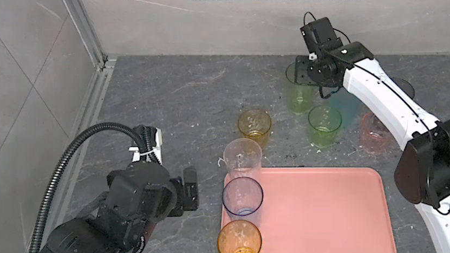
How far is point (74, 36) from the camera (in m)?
1.15
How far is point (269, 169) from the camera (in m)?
0.99
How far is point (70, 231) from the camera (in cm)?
46.1
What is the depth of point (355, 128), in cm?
105.9
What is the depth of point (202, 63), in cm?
122.4
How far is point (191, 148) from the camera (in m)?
1.03
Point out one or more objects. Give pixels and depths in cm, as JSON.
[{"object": "short green plastic cup", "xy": [324, 123], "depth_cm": 105.8}]
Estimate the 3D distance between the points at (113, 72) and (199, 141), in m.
0.39
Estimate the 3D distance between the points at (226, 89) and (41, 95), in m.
0.47
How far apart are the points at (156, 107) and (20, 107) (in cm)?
32.8
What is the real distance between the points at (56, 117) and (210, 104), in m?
0.40
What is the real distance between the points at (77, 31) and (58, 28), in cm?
8.1
